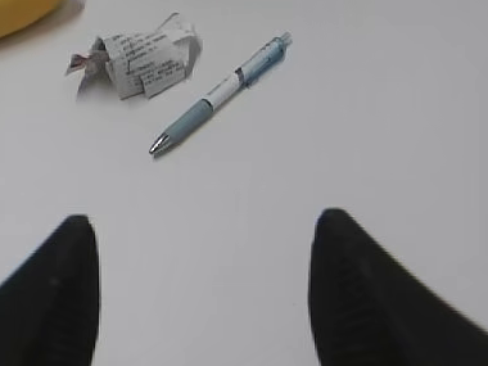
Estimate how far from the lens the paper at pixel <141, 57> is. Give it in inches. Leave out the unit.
16.5
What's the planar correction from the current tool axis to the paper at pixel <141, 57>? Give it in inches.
left by 1.5, down by 2.2
